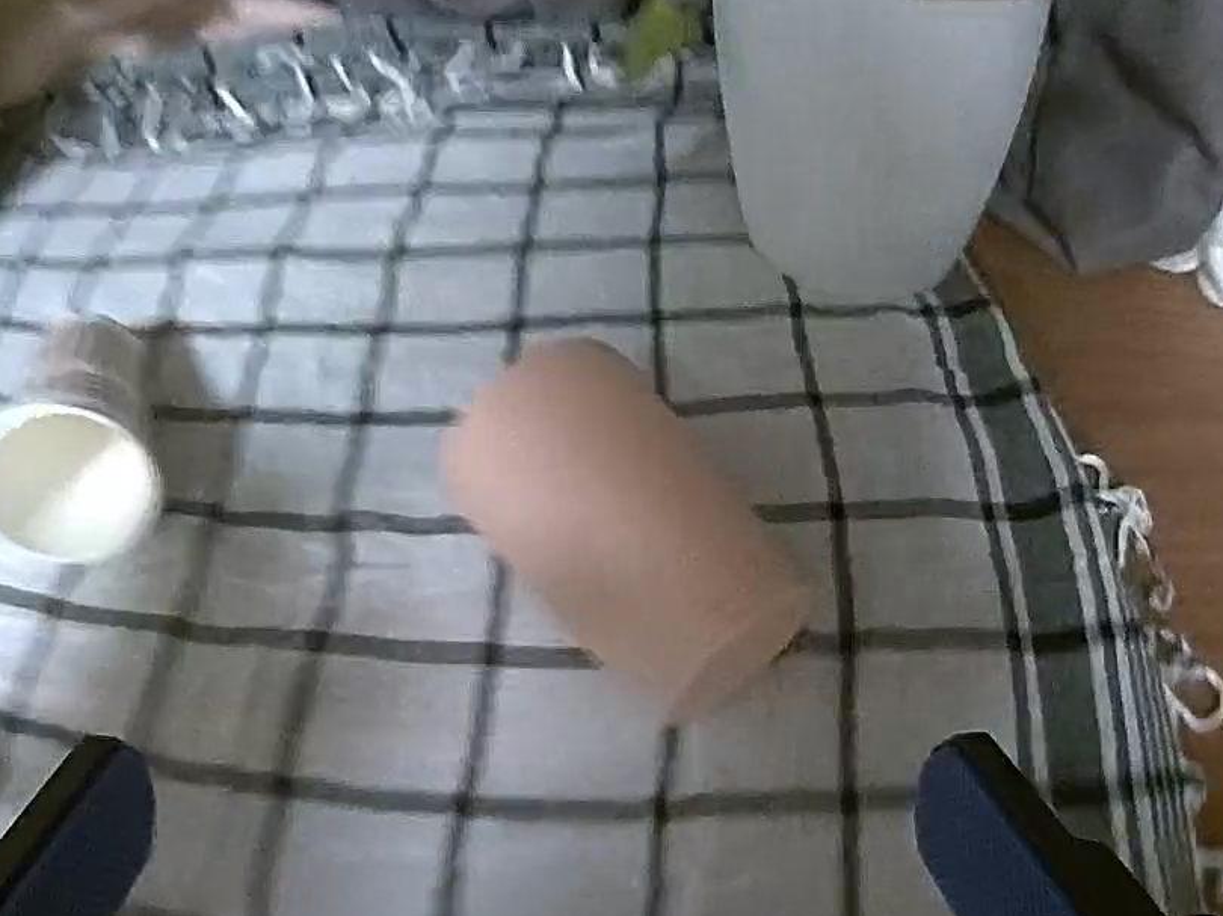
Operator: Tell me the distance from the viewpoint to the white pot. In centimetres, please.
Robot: around 30.1 centimetres
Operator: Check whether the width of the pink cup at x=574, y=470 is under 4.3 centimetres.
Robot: no
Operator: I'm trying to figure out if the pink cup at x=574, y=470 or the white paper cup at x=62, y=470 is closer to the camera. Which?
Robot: the pink cup
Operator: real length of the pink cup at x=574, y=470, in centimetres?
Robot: around 11.6 centimetres
